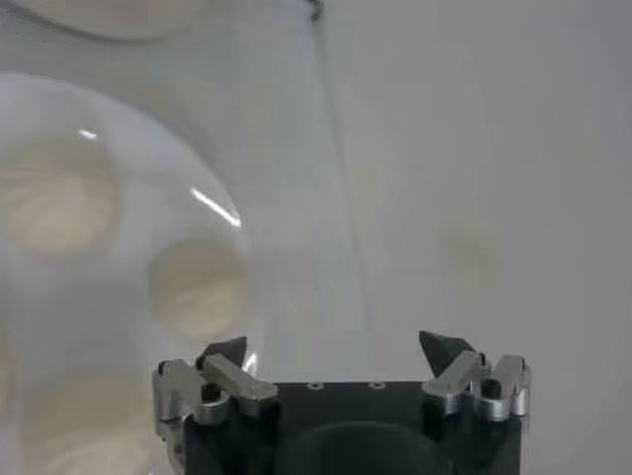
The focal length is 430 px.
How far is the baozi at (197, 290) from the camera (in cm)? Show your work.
Actual size ≈ 8.6 cm
Edge pixels: (197, 239), (197, 340)
Apparent size = 340 - 239 = 101 px
Distance from the camera = focal length * actual size / apparent size = 430 * 8.6 / 101 = 36.6 cm
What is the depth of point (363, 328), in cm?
52.9
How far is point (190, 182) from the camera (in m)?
0.368
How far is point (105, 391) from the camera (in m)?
0.297
